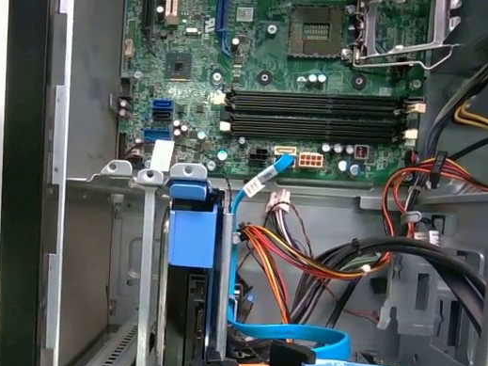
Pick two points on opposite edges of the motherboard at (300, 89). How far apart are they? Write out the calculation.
Physical size: about 24.5 cm
Opposite edges: (121, 82), (422, 94)
Apparent size = sqrt((422 - 121)^2 + (94 - 82)^2) = 301 px
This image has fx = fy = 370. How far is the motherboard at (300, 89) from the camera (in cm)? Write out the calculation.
Depth = focal length * physical size / apparent size = 370 * 24.5 / 301 = 30.1 cm
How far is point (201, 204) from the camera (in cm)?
17.8
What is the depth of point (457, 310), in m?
0.302
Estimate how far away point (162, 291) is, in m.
0.185
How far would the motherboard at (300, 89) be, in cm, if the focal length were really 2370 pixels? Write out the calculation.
Depth = focal length * physical size / apparent size = 2370 * 24.5 / 301 = 192.9 cm
